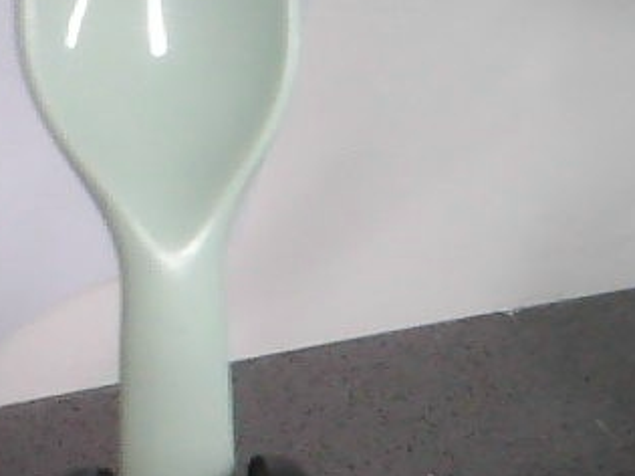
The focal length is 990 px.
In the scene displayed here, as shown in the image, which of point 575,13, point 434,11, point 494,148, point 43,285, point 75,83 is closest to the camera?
point 75,83

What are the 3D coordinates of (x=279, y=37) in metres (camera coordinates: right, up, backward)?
(-0.005, 0.026, -0.132)

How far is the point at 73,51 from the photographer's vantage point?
0.125 metres

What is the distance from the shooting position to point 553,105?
0.619 meters

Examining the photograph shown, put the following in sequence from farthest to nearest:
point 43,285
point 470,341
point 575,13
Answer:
point 470,341, point 575,13, point 43,285

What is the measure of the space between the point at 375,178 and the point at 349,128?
0.048 meters

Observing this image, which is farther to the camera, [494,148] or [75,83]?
[494,148]

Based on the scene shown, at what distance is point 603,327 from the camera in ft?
2.484

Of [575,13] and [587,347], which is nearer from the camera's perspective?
[575,13]

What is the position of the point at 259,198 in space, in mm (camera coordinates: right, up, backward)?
(-33, 22, -559)

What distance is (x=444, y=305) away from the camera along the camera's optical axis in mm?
709

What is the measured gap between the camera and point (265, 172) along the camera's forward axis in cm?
54.7

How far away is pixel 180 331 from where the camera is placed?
0.374ft

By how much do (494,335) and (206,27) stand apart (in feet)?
2.029

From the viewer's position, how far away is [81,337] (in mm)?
569

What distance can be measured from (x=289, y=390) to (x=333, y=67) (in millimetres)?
222

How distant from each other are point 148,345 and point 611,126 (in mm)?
586

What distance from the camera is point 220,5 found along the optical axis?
0.130 metres

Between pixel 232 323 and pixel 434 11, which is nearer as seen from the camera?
pixel 434 11

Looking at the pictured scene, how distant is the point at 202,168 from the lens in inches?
4.84

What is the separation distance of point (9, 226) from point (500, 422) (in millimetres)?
362

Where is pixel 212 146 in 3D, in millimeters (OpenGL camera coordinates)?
(-13, 12, -125)

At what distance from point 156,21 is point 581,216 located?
616 millimetres
